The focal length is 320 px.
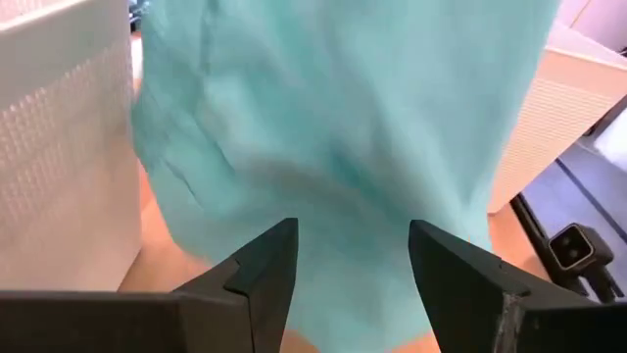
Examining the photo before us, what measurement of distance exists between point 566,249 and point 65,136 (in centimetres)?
49.8

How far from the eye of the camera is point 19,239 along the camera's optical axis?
130 mm

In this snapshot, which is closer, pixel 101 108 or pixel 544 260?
pixel 101 108

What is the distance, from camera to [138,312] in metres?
0.035

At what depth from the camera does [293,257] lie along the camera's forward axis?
0.313ft

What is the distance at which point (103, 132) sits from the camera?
0.574 feet

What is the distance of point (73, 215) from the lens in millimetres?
165

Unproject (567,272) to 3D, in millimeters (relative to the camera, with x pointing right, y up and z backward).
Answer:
(302, -111, -376)

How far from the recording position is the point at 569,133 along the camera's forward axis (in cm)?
33.7

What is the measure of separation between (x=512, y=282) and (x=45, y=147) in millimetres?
172

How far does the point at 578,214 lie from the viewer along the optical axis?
2.247 m

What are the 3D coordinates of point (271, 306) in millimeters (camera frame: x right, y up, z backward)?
(-11, -30, -75)

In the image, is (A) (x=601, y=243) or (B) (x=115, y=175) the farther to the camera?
(A) (x=601, y=243)

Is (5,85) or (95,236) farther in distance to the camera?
(95,236)

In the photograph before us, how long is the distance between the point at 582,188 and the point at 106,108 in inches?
128.07

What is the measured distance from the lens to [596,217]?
7.400 ft

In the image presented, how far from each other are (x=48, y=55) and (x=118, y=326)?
135mm
